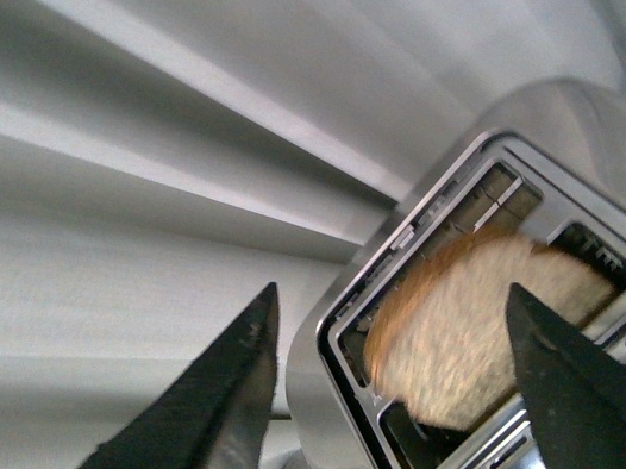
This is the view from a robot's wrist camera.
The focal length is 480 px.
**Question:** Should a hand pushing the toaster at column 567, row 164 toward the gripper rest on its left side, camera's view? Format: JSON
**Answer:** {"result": "no"}

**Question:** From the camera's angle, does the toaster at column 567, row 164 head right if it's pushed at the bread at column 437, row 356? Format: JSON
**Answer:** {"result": "no"}

